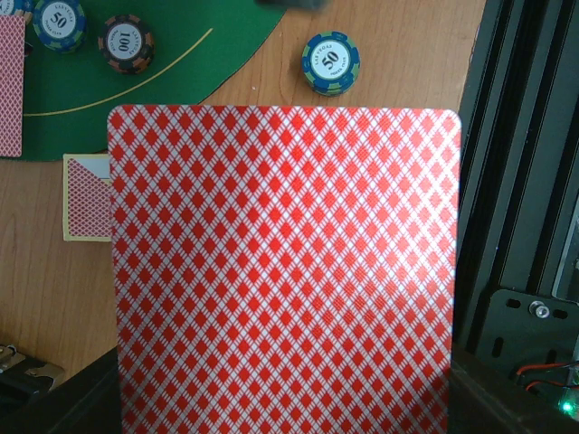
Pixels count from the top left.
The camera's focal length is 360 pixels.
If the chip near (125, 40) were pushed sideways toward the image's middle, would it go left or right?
right
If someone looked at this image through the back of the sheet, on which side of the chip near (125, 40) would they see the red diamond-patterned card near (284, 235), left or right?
left
